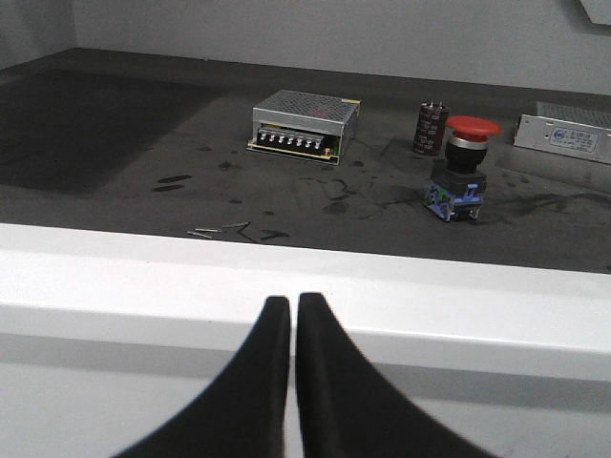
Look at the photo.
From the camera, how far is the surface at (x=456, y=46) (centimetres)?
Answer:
Somewhere near 92.9 centimetres.
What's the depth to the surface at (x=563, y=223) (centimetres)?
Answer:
Roughly 38.7 centimetres from the viewpoint.
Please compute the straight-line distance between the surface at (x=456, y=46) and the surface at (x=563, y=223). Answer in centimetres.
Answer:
About 64.3 centimetres, straight-line.
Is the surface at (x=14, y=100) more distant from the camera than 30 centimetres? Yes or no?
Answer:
Yes.
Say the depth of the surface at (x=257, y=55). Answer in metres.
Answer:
I'd say 0.953 metres.
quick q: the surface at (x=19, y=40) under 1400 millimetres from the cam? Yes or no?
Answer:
Yes.
